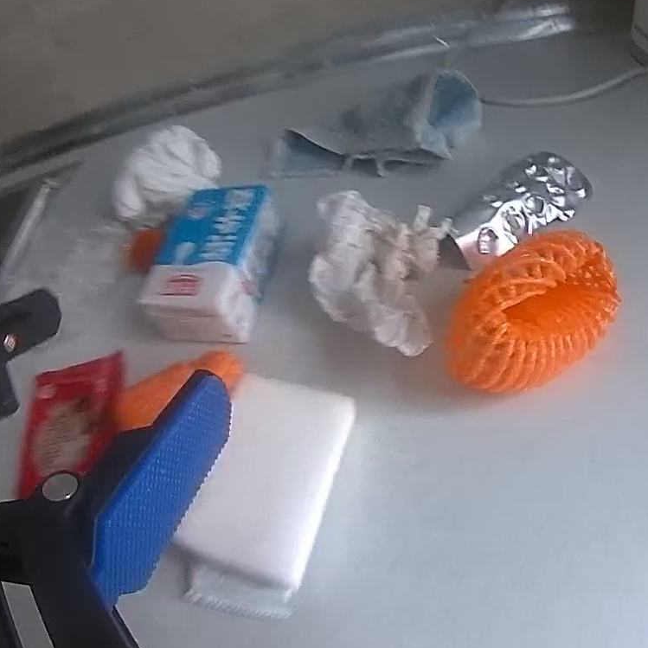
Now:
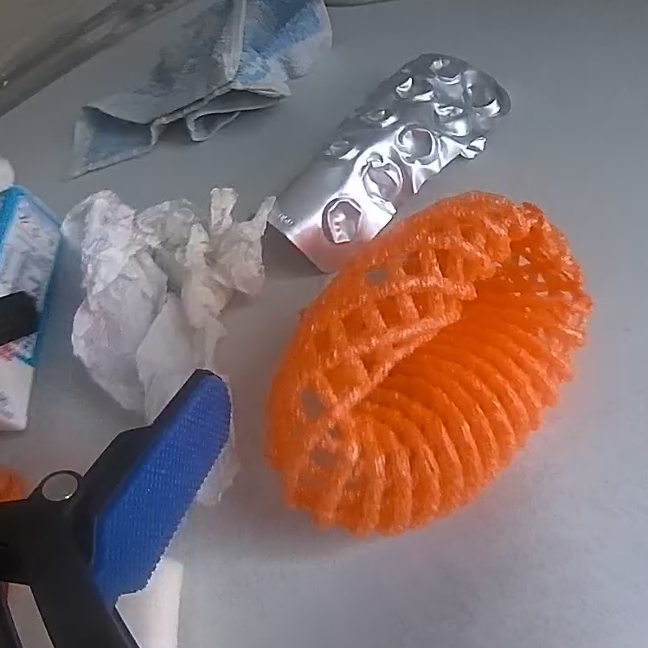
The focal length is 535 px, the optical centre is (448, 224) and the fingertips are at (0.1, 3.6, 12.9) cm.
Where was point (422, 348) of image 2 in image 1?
[533, 301]
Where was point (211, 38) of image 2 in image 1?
[400, 108]
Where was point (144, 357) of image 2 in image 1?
[360, 292]
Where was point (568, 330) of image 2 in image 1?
[607, 311]
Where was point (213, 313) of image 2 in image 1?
[401, 277]
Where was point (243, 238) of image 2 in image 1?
[433, 236]
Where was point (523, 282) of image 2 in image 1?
[586, 285]
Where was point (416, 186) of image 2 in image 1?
[531, 230]
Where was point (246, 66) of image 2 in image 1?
[427, 134]
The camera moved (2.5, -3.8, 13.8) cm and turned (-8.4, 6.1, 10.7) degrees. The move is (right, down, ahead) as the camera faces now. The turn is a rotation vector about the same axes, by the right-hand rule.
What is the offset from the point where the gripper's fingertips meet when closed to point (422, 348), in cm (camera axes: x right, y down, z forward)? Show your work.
Same point in image 1: (533, 301)
Lens distortion: small
Without the rotation = (533, 301) rotated by (8.4, -6.1, -10.7) degrees = (480, 210)
Shift in y = 210 - 348 = -138 px
Pixels from centre = 210 - 224 = -14 px
Depth = (focal length * move down - pixels from centre * move ahead) / shift = (535 * (-3.8) - (-14) * 13.8) / (-138) = (-2033 - (-193.2)) / (-138) = -1839.8 / (-138) = 13.3 cm
Right of the camera = (x - centre x) * depth / focal length = (422 - 448) * 13.3 / 535 = -0.6 cm
Down from the camera = (y - centre y) * depth / focal length = (348 - 224) * 13.3 / 535 = 3.1 cm
Offset = (right, down, depth) - fingertips = (-0.6, 3.1, 13.3) - (0.1, 3.6, 12.9) = (-0.7, -0.5, 0.4) cm
Is that point where the fingertips would close? yes
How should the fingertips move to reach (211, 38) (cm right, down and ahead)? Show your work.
Same point in image 1: (400, 108)
Lens distortion: too large to triangulate
Depth: about 25.9 cm
Right of the camera: about -13.0 cm
Down from the camera: about -10.1 cm
Offset = (right, down, depth) - fingertips = (-13.0, -10.1, 25.9) - (0.1, 3.6, 12.9) = (-13.1, -13.7, 13.0) cm
Is that point where the fingertips would close? no
